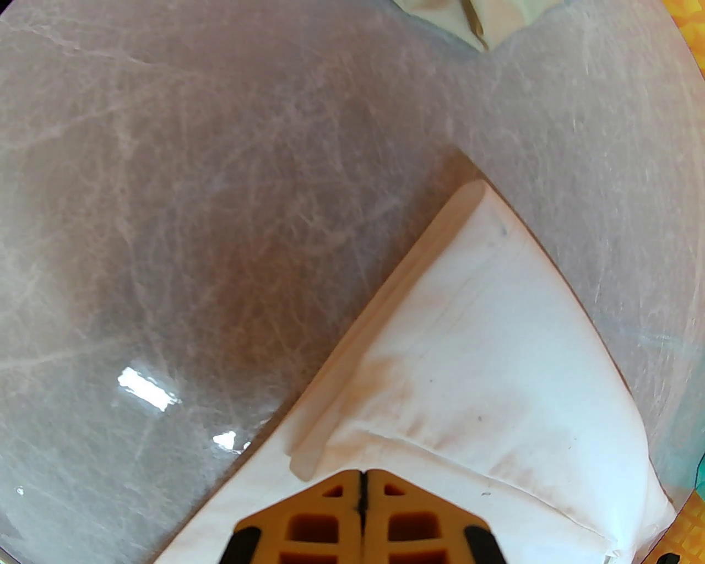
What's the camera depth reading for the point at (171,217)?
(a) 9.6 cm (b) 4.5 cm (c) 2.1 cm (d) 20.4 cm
(a) 9.6 cm
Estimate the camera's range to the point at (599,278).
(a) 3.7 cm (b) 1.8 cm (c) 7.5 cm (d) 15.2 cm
(d) 15.2 cm
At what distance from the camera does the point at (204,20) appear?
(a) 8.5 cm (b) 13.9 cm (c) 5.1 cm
(a) 8.5 cm
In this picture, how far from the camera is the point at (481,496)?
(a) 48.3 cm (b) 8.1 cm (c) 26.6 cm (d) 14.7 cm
(d) 14.7 cm
